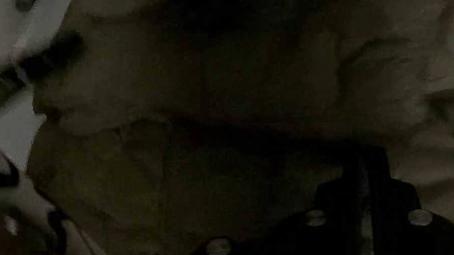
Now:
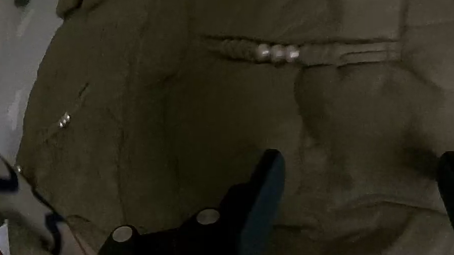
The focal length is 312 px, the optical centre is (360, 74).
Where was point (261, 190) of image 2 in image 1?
on the gripper
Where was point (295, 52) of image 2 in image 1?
out of view
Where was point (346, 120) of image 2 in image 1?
out of view
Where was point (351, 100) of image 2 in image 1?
out of view
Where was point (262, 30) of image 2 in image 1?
out of view
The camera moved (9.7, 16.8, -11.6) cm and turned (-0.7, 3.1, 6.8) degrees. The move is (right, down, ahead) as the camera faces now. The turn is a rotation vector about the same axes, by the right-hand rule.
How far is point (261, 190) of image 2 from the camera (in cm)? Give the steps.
In image 1: it moves with the camera, so can't triangulate
Depth ≈ 9.1 cm
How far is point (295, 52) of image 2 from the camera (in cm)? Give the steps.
In image 1: out of view, so can't triangulate
Depth ≈ 17.7 cm
